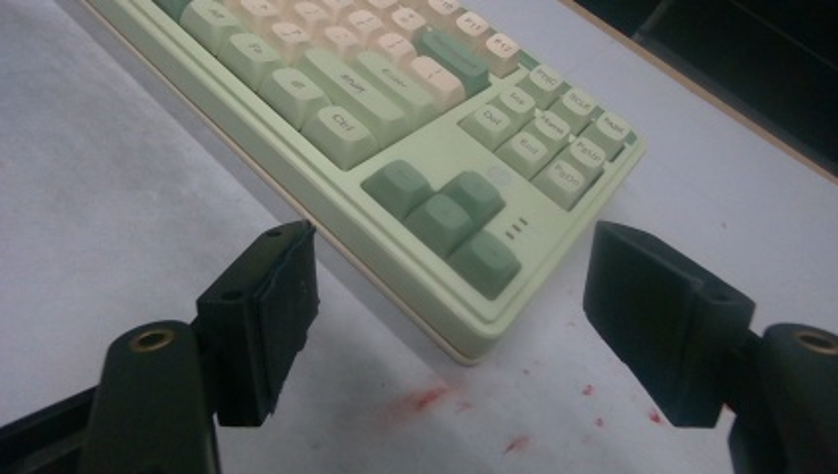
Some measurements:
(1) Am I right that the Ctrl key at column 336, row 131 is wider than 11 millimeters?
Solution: Yes.
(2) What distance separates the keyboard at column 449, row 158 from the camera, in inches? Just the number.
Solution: 6.5
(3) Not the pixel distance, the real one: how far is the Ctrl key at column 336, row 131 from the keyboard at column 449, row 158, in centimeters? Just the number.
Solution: 4.4
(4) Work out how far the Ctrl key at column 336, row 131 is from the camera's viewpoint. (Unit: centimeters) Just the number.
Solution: 14.6
